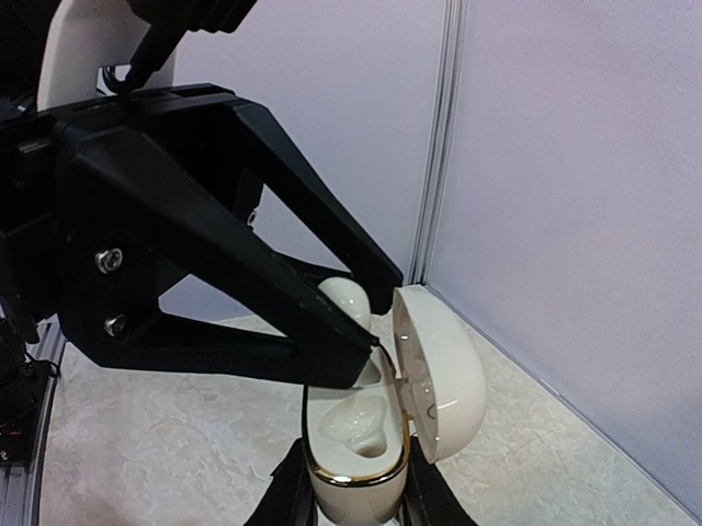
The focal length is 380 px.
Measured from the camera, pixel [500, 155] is 59.1 cm away.
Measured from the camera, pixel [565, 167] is 47.8 cm away.
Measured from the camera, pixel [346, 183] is 68.2 cm away.
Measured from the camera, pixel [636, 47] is 32.9 cm away.
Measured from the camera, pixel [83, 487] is 29.0 cm away.
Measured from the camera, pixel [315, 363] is 8.4 cm away.
